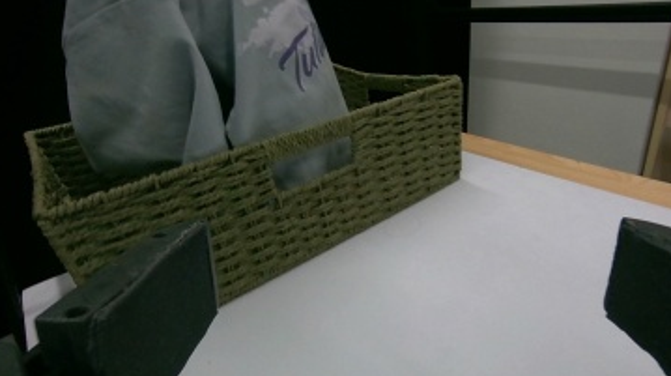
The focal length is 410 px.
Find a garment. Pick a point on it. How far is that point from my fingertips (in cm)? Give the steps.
Where the fingertips would meet: at (405, 229), depth ≈ 11.2 cm
Garment: at (193, 66), depth ≈ 28.8 cm
Forward = object depth - fingertip depth = 28.8 - 11.2 = 17.6 cm
Right of the fingertips ≈ -13.7 cm
Down from the fingertips ≈ -10.5 cm
Total distance = √(forward² + right² + down²) = √(17.6² + (-13.7)² + (-10.5)²) = 24.7 cm
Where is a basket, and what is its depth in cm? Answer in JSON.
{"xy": [380, 158], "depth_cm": 39.3}
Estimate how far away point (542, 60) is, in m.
1.496
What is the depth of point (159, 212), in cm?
28.2
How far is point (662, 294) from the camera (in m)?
0.079
